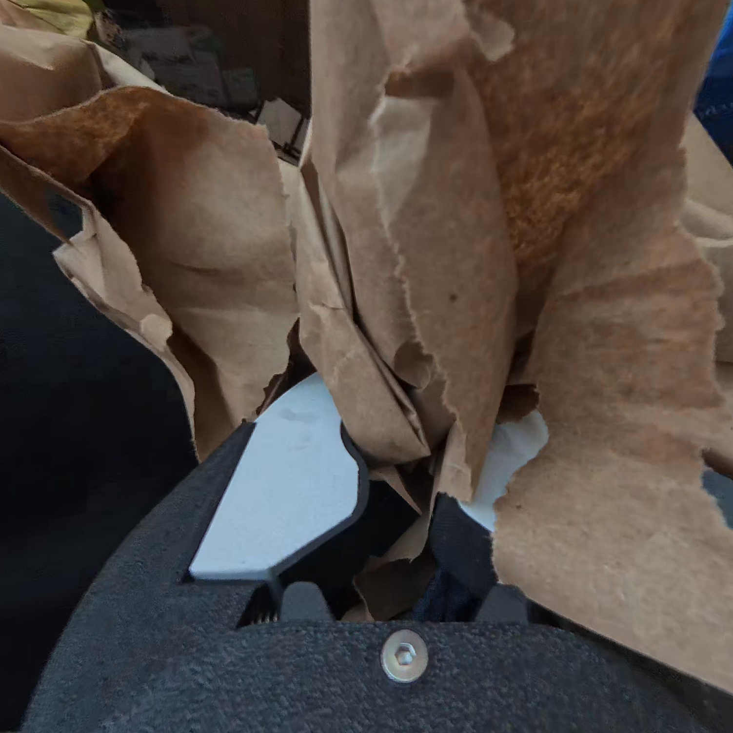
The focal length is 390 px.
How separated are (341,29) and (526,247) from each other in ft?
0.125

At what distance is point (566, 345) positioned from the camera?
0.061 meters

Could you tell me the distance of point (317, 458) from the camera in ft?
0.277

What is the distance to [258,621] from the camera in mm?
64

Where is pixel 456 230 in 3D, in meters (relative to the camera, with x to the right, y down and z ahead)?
(0.012, -0.018, 0.052)

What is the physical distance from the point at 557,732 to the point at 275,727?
0.103 ft

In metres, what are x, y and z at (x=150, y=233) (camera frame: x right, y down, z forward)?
(-0.059, -0.037, 0.118)

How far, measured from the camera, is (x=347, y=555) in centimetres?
7.5

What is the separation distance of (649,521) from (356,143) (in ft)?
0.221

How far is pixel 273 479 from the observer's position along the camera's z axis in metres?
0.080

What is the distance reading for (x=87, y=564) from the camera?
243 mm

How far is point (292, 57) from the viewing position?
1.095ft

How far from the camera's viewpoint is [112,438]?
0.258 metres

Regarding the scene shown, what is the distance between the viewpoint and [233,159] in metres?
0.108

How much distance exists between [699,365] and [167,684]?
0.256 feet

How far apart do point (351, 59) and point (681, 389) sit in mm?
61

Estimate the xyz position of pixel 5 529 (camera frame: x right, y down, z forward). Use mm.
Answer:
(-193, 89, 231)
